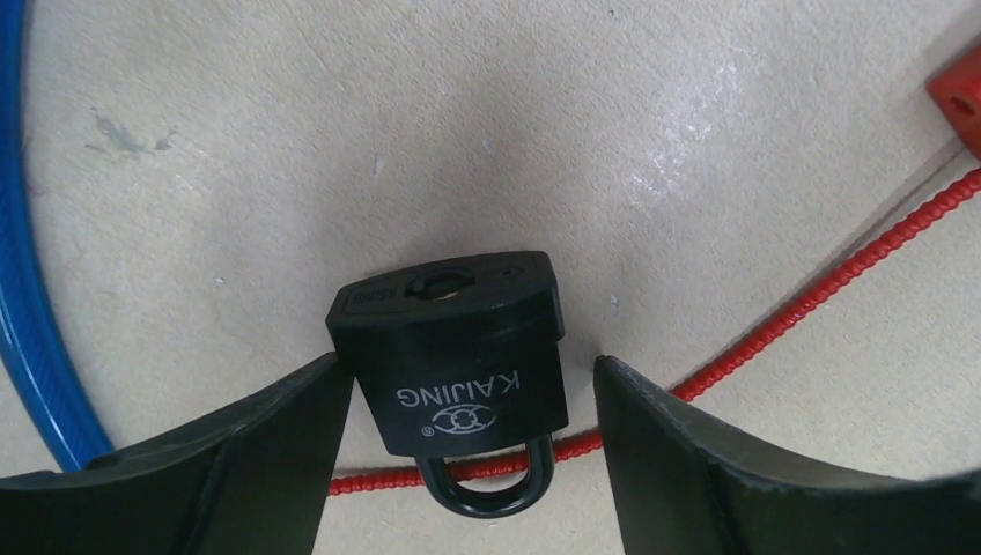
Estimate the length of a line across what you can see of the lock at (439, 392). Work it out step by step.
True size ≈ 5.0 cm
Edges: (368, 403), (561, 375)
Apparent size = √((561 - 368)² + (403 - 375)²) = 195 px
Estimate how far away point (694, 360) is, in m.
0.15
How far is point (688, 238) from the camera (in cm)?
13.7
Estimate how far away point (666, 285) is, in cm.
14.3
